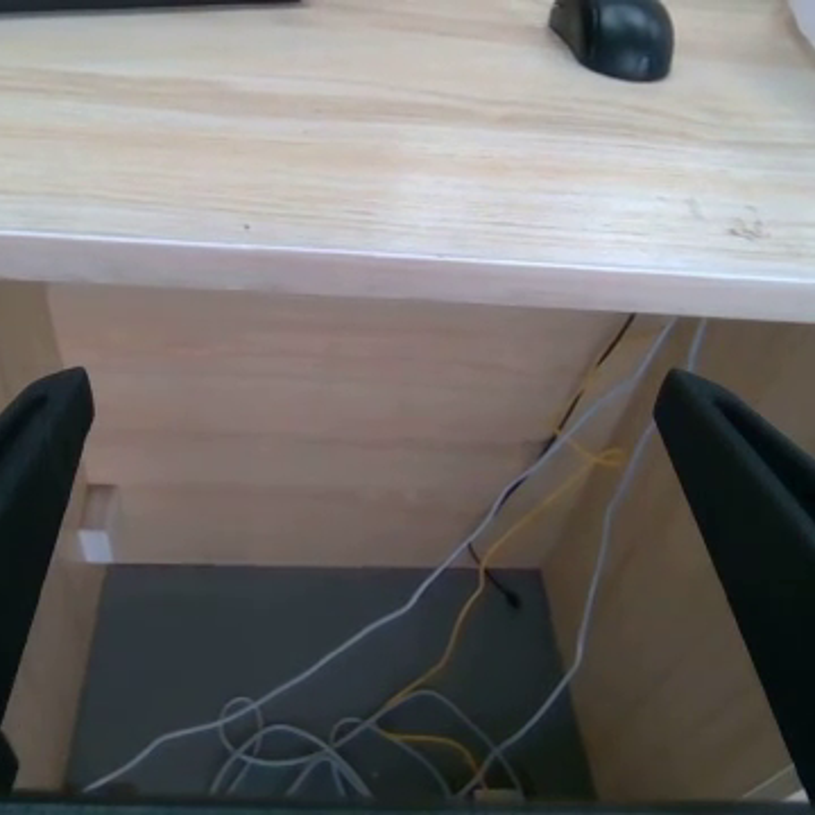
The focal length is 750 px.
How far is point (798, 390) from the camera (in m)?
0.689
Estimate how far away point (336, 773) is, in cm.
102.9
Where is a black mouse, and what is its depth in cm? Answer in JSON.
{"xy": [612, 32], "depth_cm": 38.1}
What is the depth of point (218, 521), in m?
1.132
